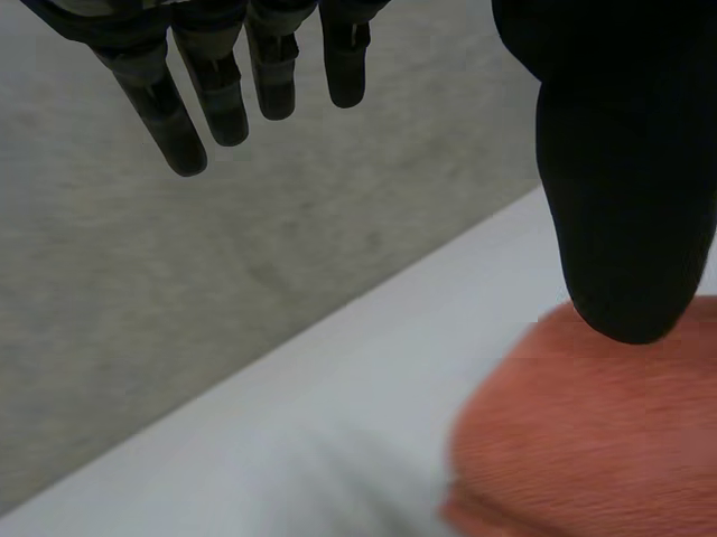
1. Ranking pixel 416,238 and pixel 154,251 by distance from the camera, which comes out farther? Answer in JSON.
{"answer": "pixel 416,238"}
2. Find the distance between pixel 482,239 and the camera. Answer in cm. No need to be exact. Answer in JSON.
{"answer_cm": 71}
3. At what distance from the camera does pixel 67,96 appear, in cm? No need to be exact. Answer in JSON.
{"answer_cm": 53}
